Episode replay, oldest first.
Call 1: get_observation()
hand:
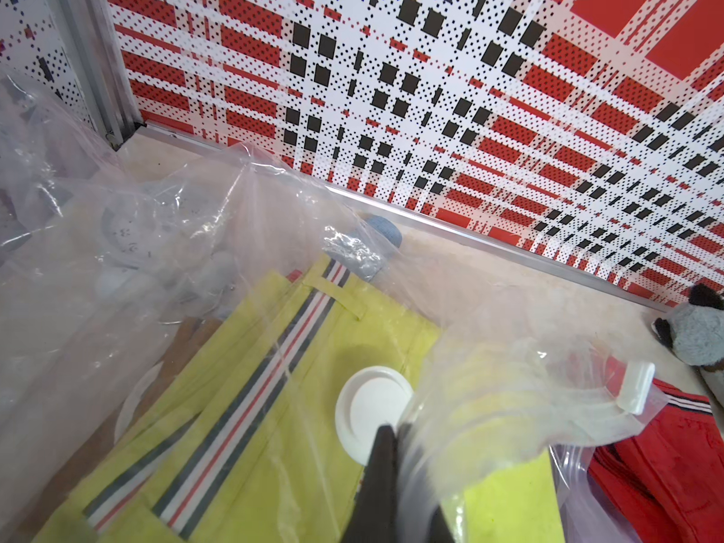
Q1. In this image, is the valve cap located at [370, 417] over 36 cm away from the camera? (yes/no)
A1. no

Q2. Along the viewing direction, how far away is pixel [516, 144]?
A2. about 43.3 cm

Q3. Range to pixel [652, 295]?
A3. about 63.0 cm

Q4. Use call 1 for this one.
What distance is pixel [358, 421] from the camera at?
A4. about 19.7 cm

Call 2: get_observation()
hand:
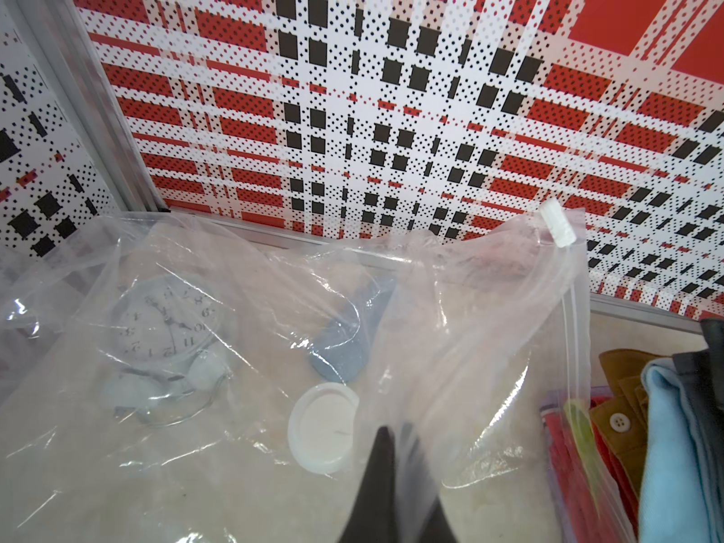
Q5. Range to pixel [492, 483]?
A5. about 30.7 cm

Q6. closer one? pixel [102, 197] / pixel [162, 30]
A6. pixel [162, 30]

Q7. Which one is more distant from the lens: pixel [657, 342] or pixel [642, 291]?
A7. pixel [642, 291]

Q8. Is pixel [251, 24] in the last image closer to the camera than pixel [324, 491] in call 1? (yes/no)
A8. no

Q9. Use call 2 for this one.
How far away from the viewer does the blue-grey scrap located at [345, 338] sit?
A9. about 38.3 cm

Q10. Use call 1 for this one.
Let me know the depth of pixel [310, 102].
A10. about 42.8 cm

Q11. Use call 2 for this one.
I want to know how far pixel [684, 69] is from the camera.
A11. about 27.4 cm

